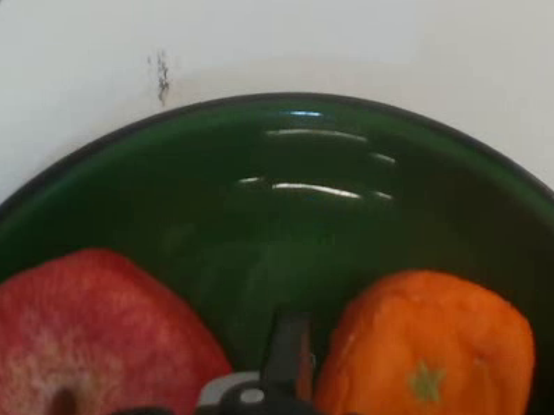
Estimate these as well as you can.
The real-world distance between the spot at pixel 420,88 and the spot at pixel 332,343 is approximately 9 centimetres.
Relative to the camera, the spot at pixel 420,88 sits at a depth of 27 centimetres.
In camera coordinates, the spot at pixel 28,407 has a depth of 20 centimetres.
